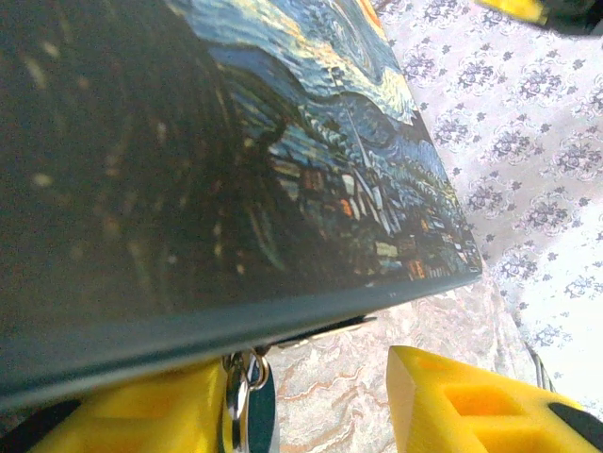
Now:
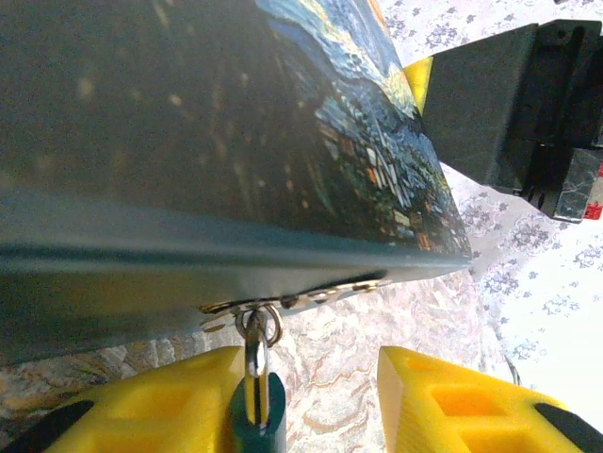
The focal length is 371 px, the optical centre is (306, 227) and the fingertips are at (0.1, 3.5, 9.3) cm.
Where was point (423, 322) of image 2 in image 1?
[426, 314]
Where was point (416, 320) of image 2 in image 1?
[418, 313]
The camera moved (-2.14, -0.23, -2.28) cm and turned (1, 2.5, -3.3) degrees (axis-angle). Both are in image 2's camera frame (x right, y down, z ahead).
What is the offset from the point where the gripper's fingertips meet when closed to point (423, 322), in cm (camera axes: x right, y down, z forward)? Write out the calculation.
Same point in image 1: (426, 314)
Lens distortion: small
With the camera's turn undone = (426, 314) rotated by (-1, -2.5, 3.3) degrees = (404, 326)
Parallax in x = 404 − 423 = -19 px
Pixels from centre = 404 − 306 = 98 px
Depth = (focal length × move right − pixels from centre × move ahead) ÷ parallax = (371 × (-2.14) − 98 × (-2.28)) ÷ (-19) = (-793.94 − (-223.44)) ÷ (-19) = -570.5 ÷ (-19) = 30.0 cm
Right of the camera = (x − centre x) × depth ÷ focal length = (423 − 306) × 30.0 ÷ 371 = 9.5 cm
Down from the camera = (y − centre y) × depth ÷ focal length = (322 − 227) × 30.0 ÷ 371 = 7.7 cm
From the fingertips = (right, down, depth) − fingertips = (9.5, 7.7, 30.0) − (0.1, 3.5, 9.3) = (9.4, 4.2, 20.7) cm
Would the fingertips close on that exact spot? no
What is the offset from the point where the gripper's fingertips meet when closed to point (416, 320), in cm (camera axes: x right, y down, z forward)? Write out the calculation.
Same point in image 1: (418, 313)
Lens distortion: small
With the camera's turn undone = (418, 313) rotated by (-1, -2.5, 3.3) degrees = (396, 325)
Parallax in x = 396 − 416 = -20 px
Pixels from centre = 396 − 306 = 90 px
Depth = (focal length × move right − pixels from centre × move ahead) ÷ parallax = (371 × (-2.14) − 90 × (-2.28)) ÷ (-20) = (-793.94 − (-205.2)) ÷ (-20) = -588.74 ÷ (-20) = 29.4 cm
Right of the camera = (x − centre x) × depth ÷ focal length = (416 − 306) × 29.4 ÷ 371 = 8.7 cm
Down from the camera = (y − centre y) × depth ÷ focal length = (320 − 227) × 29.4 ÷ 371 = 7.4 cm
From the fingertips = (right, down, depth) − fingertips = (8.7, 7.4, 29.4) − (0.1, 3.5, 9.3) = (8.6, 3.9, 20.1) cm
Would the fingertips close on that exact spot? no
